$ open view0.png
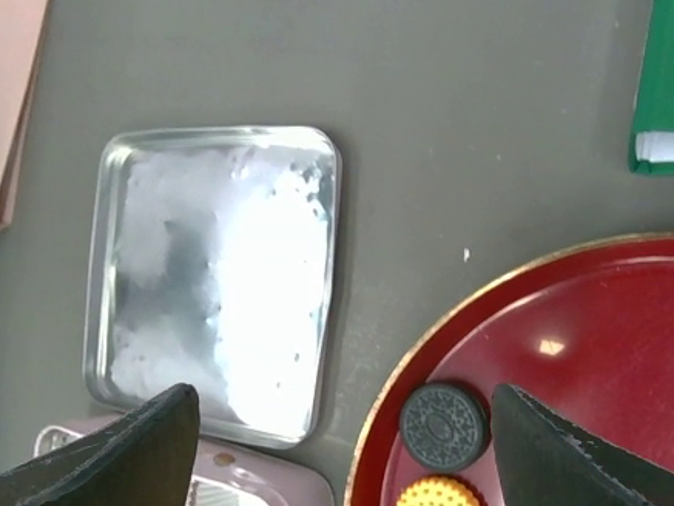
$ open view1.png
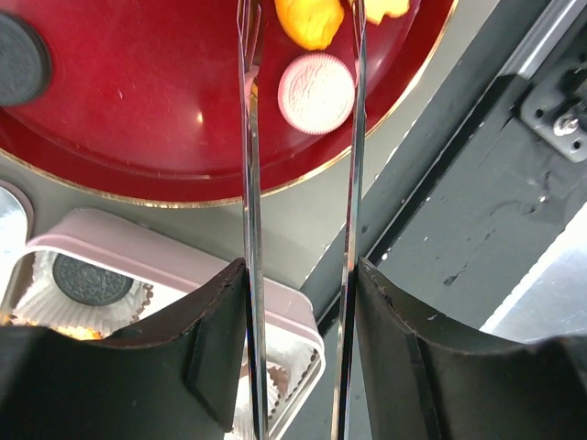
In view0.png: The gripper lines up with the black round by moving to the right.
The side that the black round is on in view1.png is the left.
